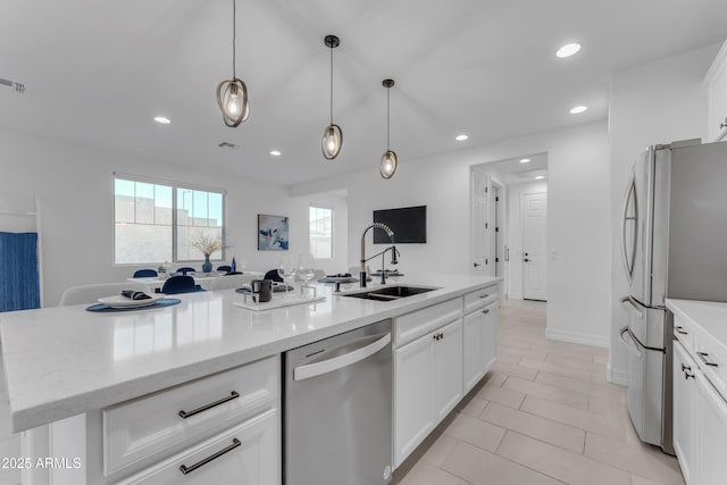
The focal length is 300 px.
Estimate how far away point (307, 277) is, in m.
1.75
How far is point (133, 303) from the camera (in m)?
1.42
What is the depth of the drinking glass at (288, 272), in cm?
162.5
